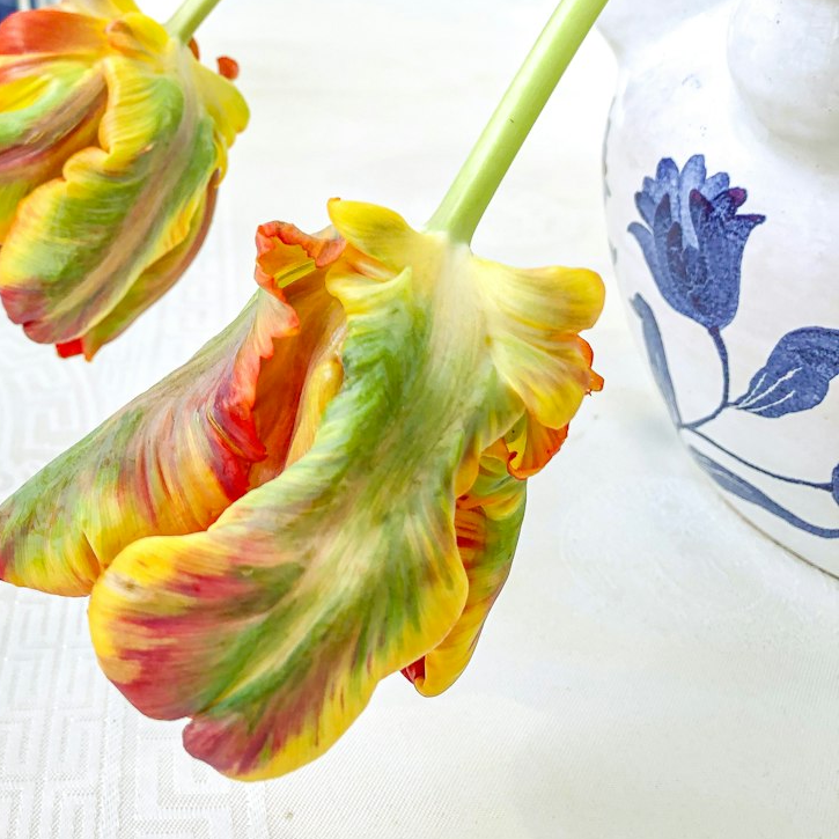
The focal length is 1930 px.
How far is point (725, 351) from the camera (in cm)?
36.6
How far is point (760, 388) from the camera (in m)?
0.359
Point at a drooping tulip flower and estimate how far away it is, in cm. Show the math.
Location: (315, 488)
Edges: (111, 678), (588, 271)
Span in the image = √((588 − 111)² + (678 − 271)²) = 627 px
Actual span ≈ 8.9 cm
Distance = focal length × actual span / span in the image = 1930 × 8.9 / 627 = 27.4 cm
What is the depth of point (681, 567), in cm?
38.8
